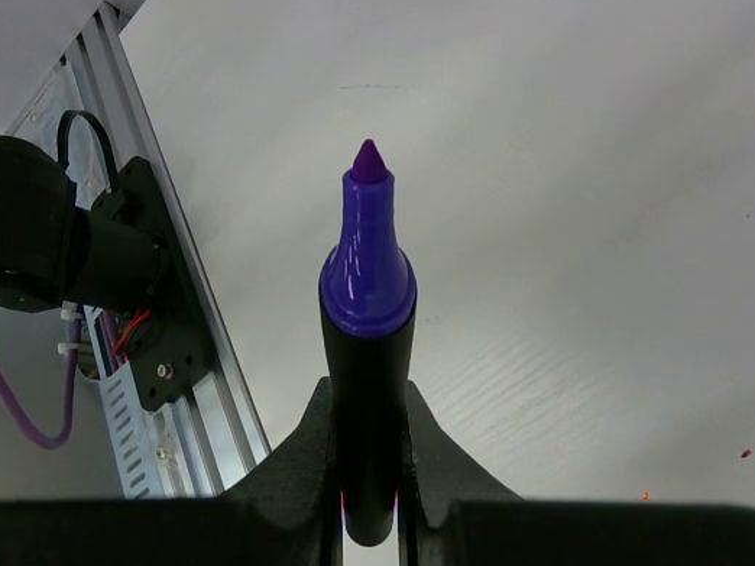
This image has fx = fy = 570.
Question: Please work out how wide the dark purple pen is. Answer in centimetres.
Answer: 1.5 centimeters

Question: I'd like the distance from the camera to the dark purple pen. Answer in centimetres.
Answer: 8.7 centimeters

